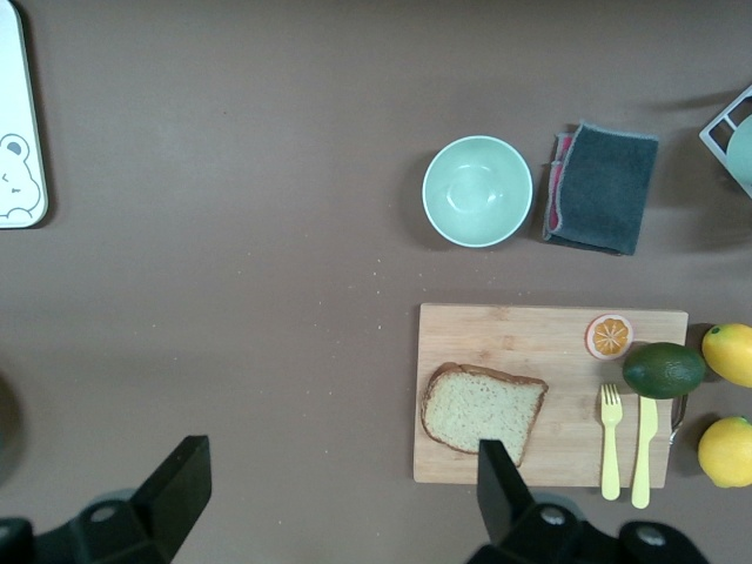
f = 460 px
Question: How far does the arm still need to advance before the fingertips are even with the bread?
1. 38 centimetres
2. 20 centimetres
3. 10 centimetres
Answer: 1.

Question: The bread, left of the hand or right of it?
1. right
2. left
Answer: 1.

